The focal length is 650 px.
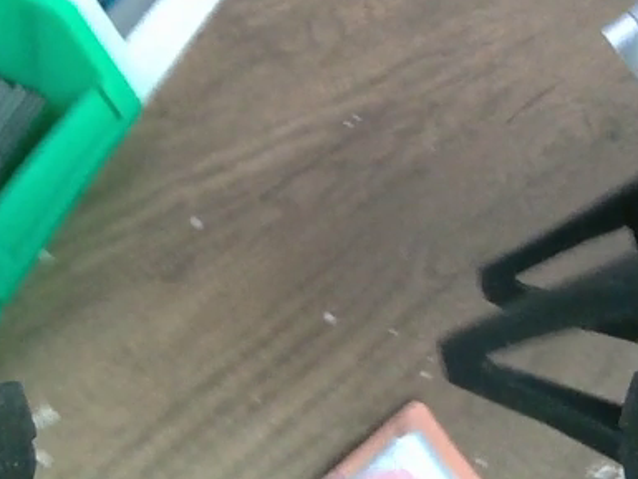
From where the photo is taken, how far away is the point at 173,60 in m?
0.351

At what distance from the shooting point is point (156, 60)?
0.340 m

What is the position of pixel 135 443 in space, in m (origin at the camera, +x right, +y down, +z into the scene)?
(-0.080, 0.088, 0.291)

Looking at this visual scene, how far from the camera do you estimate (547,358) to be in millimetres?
373

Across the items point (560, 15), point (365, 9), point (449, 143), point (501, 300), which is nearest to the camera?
point (501, 300)

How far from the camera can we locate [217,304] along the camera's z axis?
329 millimetres

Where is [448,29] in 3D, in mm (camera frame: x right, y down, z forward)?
(97, -157, 474)

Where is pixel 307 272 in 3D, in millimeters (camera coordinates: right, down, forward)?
(-6, 17, 351)

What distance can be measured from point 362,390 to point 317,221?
0.311ft

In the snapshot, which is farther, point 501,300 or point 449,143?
point 449,143

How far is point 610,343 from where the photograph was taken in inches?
15.34

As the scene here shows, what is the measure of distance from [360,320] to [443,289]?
5.6cm

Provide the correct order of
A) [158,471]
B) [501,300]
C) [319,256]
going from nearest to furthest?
[501,300], [158,471], [319,256]

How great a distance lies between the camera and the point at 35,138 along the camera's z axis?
1.084 feet

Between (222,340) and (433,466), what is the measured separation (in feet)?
0.384

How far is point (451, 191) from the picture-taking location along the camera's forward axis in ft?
1.325

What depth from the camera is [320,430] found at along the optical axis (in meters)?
0.317

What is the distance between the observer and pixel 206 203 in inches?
13.82

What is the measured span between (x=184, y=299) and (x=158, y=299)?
1.3cm

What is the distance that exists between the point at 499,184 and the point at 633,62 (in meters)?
0.242

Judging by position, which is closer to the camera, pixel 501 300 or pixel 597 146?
pixel 501 300

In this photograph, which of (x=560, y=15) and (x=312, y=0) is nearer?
(x=312, y=0)

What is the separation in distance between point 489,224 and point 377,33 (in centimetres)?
15.8
